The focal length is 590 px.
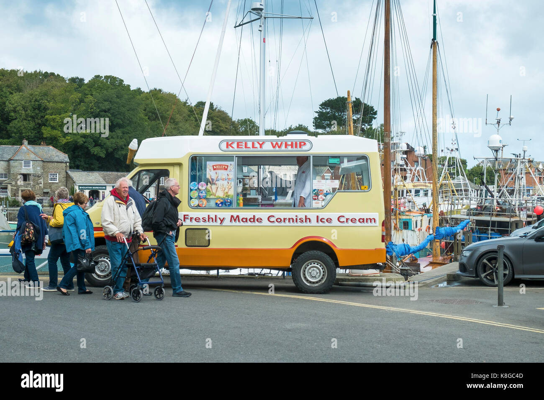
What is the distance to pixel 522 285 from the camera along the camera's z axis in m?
13.1

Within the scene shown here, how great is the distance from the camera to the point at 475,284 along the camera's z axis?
1402 cm

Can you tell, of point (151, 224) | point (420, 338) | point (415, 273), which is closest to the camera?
point (420, 338)

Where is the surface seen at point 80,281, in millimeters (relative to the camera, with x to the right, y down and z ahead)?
(-3497, 1484, 10664)

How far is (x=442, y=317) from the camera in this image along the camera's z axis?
344 inches

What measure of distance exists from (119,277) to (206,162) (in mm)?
2983

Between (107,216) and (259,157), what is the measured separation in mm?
3317

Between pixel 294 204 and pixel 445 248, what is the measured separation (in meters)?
25.2

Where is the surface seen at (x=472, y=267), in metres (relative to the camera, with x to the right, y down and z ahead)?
(4.61, 1.54, 13.43)

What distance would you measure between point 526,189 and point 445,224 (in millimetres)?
8806

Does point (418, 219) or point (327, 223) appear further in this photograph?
point (418, 219)

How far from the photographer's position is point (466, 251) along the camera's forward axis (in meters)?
13.7

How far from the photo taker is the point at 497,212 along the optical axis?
25.5 meters

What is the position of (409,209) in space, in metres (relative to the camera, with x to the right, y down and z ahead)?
(11.76, 0.84, 50.22)

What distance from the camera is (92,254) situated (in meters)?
11.6

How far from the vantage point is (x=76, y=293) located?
10.8 m

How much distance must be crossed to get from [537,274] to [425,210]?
38.7m

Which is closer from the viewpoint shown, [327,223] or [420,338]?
[420,338]

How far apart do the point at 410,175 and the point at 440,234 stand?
4130 centimetres

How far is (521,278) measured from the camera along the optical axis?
13953 mm

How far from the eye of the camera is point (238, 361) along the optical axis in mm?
5859

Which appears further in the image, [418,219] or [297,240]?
[418,219]

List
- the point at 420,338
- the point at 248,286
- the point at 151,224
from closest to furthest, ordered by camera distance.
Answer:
the point at 420,338, the point at 151,224, the point at 248,286
